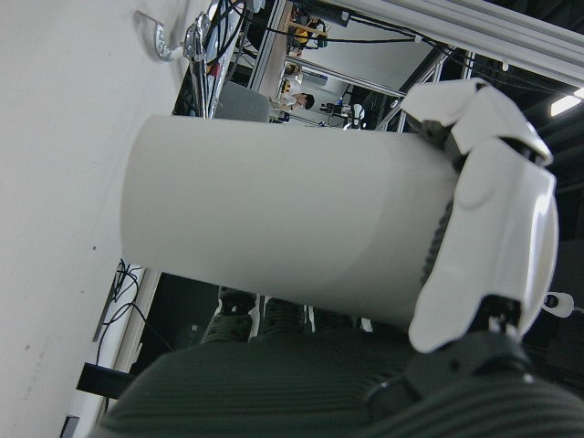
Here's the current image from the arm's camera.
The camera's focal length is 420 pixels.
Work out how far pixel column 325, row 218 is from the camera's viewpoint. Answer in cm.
About 11.8 cm from the camera.
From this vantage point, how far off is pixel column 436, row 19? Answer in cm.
I'd estimate 58.9 cm.
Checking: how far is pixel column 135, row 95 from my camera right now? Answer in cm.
Its depth is about 40.0 cm.
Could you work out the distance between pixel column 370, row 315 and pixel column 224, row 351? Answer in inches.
My estimate is 1.8 in.
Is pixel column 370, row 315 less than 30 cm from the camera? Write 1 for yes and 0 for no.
1
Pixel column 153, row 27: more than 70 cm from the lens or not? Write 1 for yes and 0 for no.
0
